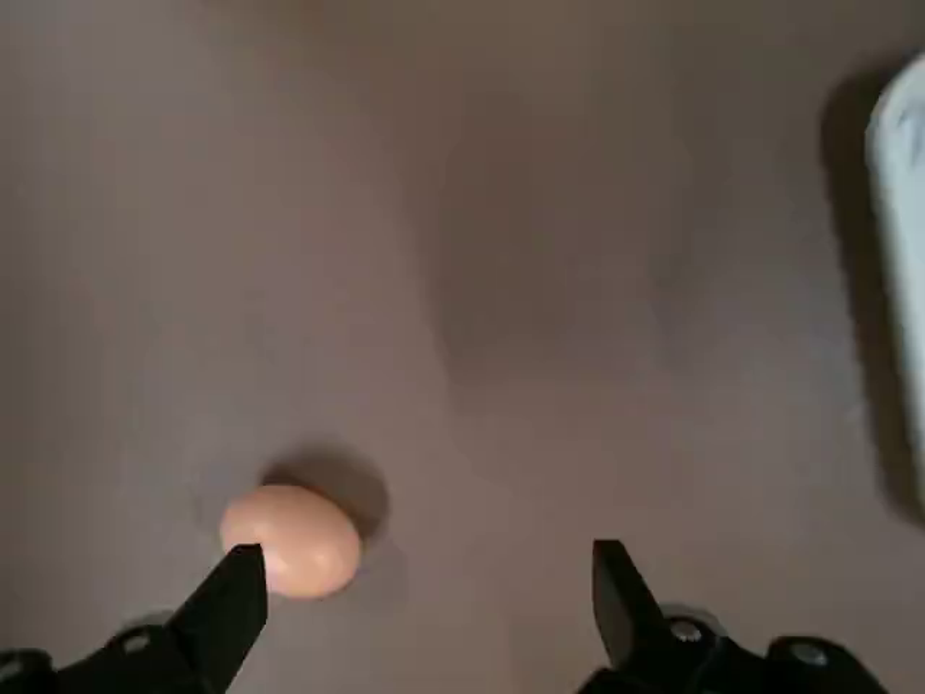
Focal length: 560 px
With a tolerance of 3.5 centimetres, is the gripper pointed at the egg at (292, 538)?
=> no
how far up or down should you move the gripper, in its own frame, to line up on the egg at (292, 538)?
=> down 2.8 centimetres
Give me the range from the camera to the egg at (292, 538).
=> around 22.2 centimetres
